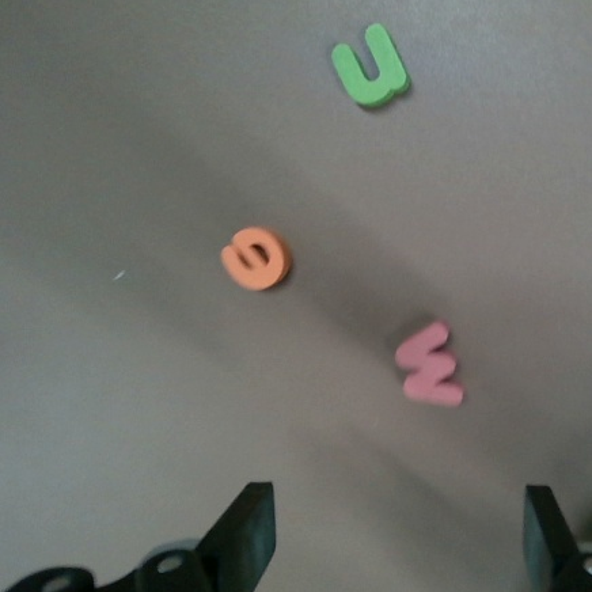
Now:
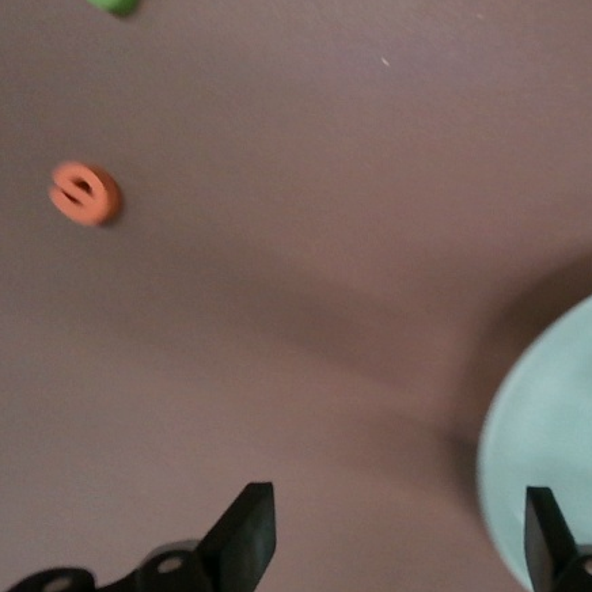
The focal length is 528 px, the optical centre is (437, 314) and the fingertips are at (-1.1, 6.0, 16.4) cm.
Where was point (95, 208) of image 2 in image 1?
[262, 274]
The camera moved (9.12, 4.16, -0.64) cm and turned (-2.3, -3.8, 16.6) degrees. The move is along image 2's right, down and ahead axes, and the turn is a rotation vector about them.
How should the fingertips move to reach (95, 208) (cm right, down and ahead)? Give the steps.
In image 1: (262, 274)
Lens distortion: small
Without the rotation = (262, 274) rotated by (2.3, 3.8, -16.6) degrees = (292, 300)
Shift in x = 292 − 95 = 197 px
Pixels from centre = 292 − 437 = -145 px
Depth = (focal length × move right − pixels from centre × move ahead) / shift = (528 × 9.12 − (-145) × (-0.64)) / 197 = (4815.36 − 92.8) / 197 = 4722.56 / 197 = 24.0 cm
Right of the camera ≈ -15.8 cm
Down from the camera ≈ -4.9 cm
From the fingertips = (right, down, depth) − fingertips = (-15.8, -4.9, 24.0) − (-1.1, 6.0, 16.4) = (-14.7, -10.9, 7.6) cm
Between the fingers? no
